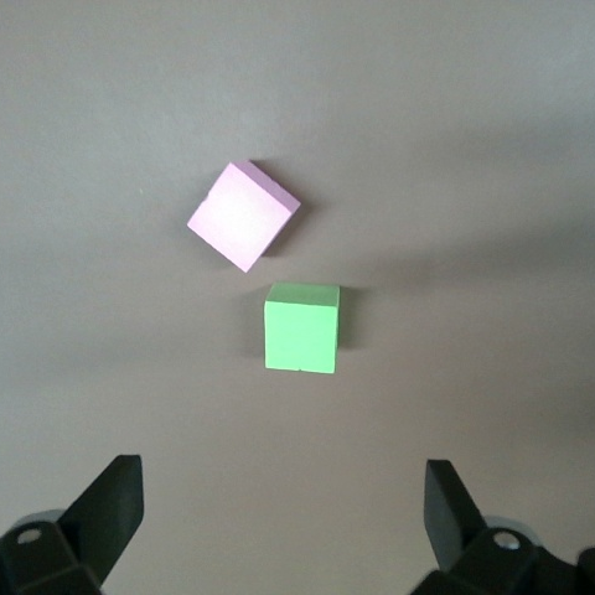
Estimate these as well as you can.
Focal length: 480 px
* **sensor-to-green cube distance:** 39 cm
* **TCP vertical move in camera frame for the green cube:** Up
